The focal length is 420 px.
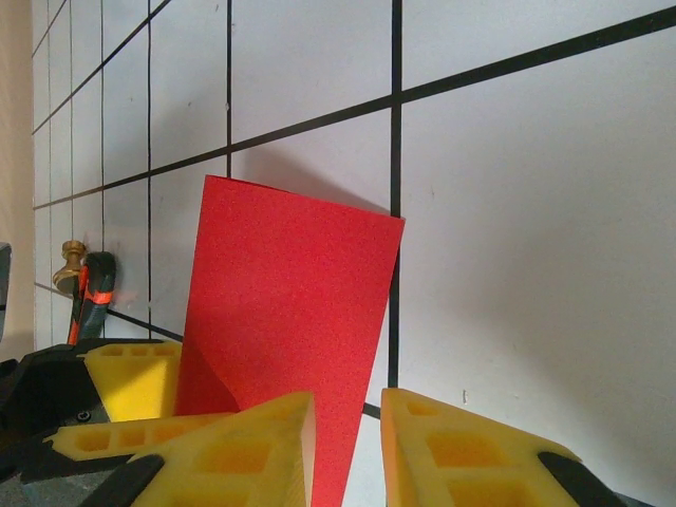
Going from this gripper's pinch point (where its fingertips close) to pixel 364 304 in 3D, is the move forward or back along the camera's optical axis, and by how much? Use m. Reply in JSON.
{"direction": "forward", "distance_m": 0.044}

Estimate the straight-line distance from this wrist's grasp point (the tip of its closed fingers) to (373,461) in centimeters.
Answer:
5.6

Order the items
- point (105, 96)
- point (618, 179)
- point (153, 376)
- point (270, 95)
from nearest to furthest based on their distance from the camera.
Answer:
point (618, 179), point (270, 95), point (153, 376), point (105, 96)

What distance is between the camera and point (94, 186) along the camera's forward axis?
35.6 centimetres

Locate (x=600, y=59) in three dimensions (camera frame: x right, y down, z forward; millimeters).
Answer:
(57, -43, 90)

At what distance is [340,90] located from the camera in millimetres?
146

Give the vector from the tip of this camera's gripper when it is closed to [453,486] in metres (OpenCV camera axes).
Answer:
(0.014, -0.003, -0.036)

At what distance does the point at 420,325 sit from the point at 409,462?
6.5cm

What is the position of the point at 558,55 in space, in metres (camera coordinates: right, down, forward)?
(0.051, -0.047, 0.096)

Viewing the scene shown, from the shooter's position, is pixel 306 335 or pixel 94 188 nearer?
pixel 306 335

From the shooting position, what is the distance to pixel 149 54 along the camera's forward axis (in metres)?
0.268

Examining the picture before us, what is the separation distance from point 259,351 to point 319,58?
4.35 inches

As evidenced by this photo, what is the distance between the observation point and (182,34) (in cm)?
23.4

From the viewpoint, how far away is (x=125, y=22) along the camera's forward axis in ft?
0.984

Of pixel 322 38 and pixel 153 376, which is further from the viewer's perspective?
pixel 153 376

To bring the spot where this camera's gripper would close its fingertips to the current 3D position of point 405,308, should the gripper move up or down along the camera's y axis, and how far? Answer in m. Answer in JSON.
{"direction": "up", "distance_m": 0.019}

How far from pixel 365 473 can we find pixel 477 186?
100 millimetres

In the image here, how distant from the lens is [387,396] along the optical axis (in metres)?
0.085

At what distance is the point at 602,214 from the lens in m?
0.090

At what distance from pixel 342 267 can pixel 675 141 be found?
9.1 cm

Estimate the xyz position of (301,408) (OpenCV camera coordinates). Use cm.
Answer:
(-0.7, 2.9, 8.0)

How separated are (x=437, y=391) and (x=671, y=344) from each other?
0.057 m

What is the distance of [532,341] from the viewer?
0.331ft

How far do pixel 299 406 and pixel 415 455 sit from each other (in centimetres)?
2.7

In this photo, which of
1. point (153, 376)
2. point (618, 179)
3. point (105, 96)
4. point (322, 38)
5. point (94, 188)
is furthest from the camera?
point (94, 188)

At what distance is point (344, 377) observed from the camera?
14.2cm

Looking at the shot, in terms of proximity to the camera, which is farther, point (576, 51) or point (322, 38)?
point (322, 38)
